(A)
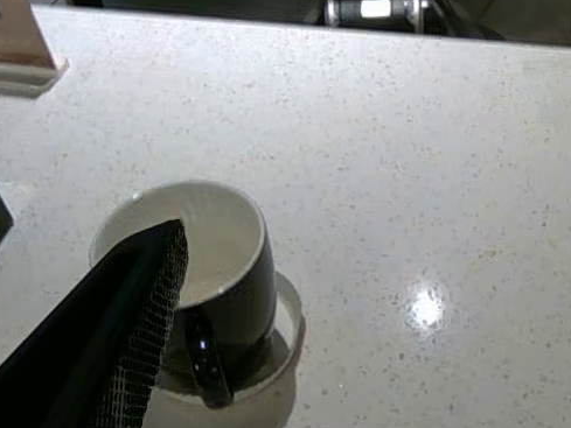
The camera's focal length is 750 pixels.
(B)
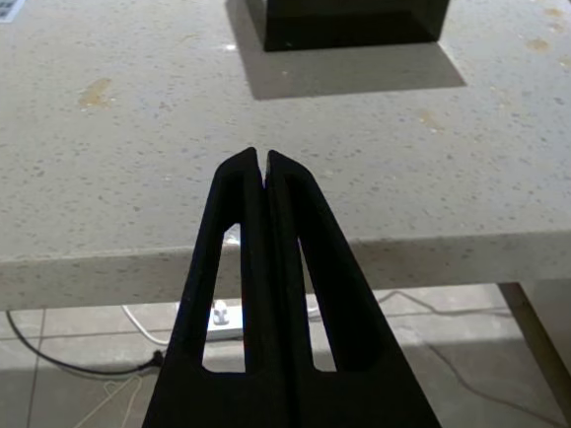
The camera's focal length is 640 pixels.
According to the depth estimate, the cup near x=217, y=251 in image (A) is 392 mm from the camera.
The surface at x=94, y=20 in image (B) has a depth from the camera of 506 mm.
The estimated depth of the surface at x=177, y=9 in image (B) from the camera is 523 mm.
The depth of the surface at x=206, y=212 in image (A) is 414 mm.
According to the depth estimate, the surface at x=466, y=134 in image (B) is 419 mm from the camera.
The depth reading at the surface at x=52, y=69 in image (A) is 710 mm.
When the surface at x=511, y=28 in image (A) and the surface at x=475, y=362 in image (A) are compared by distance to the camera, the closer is the surface at x=475, y=362 in image (A).
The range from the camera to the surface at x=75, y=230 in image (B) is 334 mm.
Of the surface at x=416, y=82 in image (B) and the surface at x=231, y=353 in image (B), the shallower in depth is the surface at x=416, y=82 in image (B).
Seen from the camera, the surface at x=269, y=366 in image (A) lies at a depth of 444 mm.
